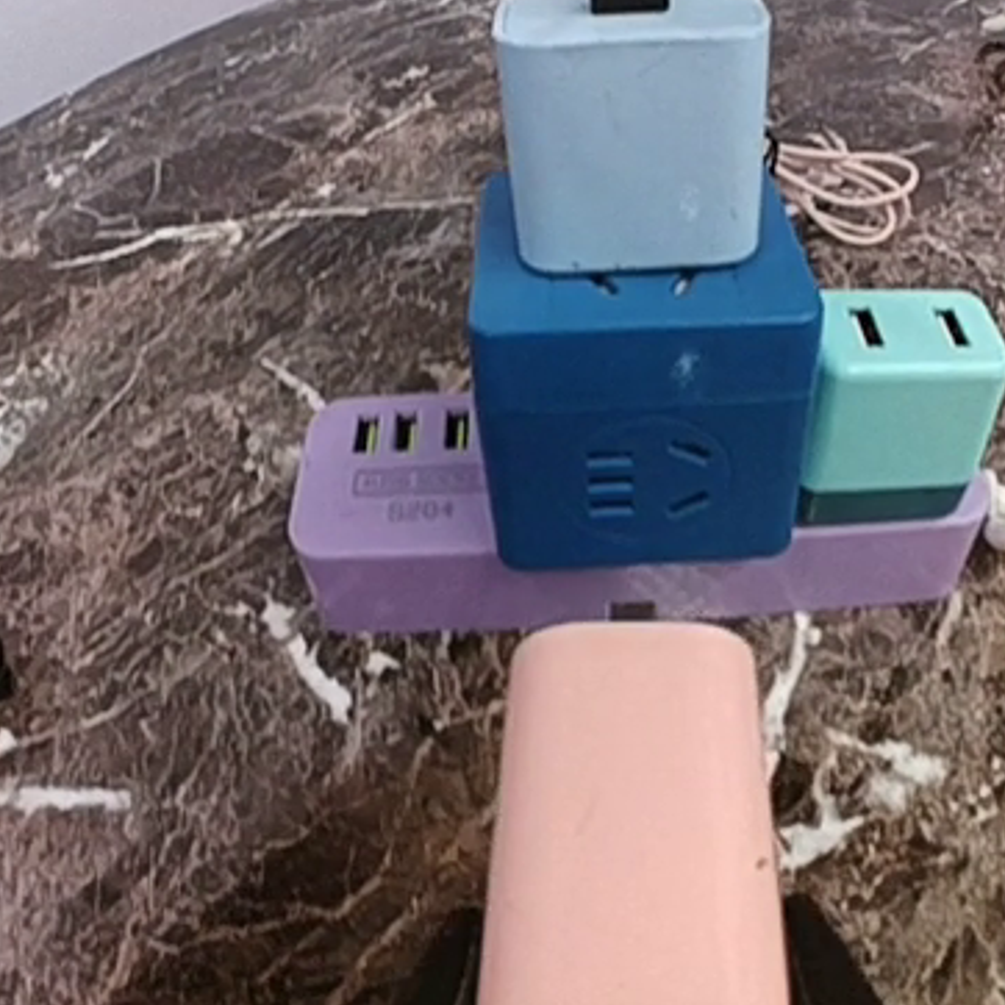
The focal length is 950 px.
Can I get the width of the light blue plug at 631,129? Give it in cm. about 4.1 cm
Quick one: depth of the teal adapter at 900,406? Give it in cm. about 17.6 cm
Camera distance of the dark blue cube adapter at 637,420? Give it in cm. about 16.4 cm
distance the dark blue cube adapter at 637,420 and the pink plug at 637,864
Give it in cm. about 9.7 cm
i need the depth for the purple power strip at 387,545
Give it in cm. about 19.7 cm
